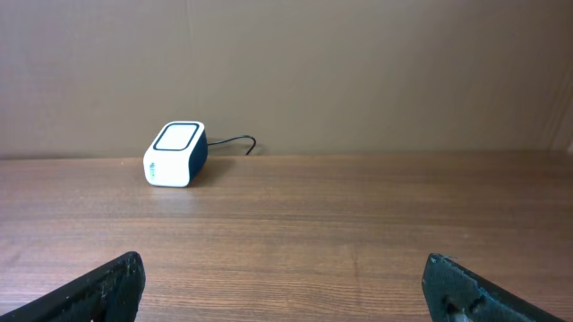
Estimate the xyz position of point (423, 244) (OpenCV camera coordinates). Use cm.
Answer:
(17.6, 10.7, 36.6)

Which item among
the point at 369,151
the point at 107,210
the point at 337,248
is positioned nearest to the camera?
the point at 337,248

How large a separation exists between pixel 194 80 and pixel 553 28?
2.203 feet

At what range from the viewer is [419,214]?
42.4 centimetres

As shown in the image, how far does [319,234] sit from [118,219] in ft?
1.01

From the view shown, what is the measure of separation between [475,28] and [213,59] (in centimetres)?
49.2

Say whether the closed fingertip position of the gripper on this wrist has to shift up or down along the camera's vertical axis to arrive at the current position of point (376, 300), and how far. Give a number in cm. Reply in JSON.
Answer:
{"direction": "down", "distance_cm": 10.9}

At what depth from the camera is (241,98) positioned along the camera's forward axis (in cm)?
60.7

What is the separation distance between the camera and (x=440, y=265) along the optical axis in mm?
85

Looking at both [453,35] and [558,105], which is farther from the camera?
[558,105]

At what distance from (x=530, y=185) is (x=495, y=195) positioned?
0.08 meters

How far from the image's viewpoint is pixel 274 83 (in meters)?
0.59

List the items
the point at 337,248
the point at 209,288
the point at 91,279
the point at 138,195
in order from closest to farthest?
1. the point at 91,279
2. the point at 209,288
3. the point at 337,248
4. the point at 138,195

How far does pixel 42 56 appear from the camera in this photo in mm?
596

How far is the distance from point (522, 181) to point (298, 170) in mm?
390

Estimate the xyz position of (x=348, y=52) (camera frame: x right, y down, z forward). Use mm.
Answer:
(124, -206, 553)

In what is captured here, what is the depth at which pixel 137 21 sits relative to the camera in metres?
0.55

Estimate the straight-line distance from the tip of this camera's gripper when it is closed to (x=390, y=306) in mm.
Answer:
248

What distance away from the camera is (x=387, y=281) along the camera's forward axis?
0.32 meters

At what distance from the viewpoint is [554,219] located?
1.315ft

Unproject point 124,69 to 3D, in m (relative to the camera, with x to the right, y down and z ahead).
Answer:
(-0.329, -0.188, 0.597)

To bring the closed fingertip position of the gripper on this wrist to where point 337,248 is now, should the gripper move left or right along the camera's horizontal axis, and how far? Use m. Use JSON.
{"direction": "right", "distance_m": 0.069}

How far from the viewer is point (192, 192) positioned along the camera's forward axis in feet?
1.68

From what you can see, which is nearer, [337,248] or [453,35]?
[337,248]

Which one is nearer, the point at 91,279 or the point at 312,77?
the point at 91,279

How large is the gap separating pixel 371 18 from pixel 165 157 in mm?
447

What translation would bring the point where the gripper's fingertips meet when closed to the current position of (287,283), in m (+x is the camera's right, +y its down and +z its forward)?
(0.005, 0.103, 0.226)
